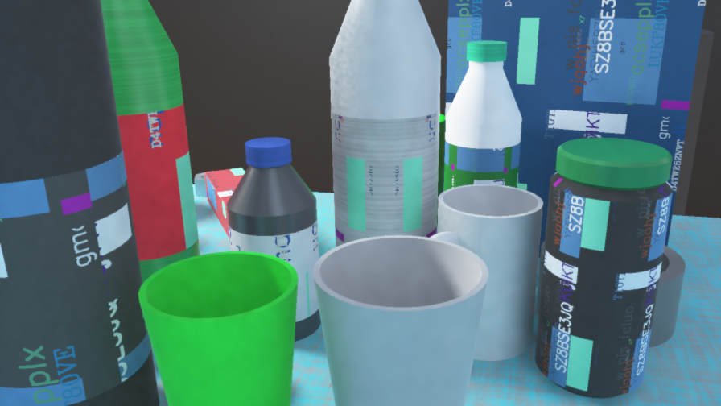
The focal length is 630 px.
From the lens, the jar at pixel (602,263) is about 336 mm away.
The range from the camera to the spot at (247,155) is 410 mm.
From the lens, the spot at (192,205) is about 494 mm away.
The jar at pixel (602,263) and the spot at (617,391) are 82 mm apart.
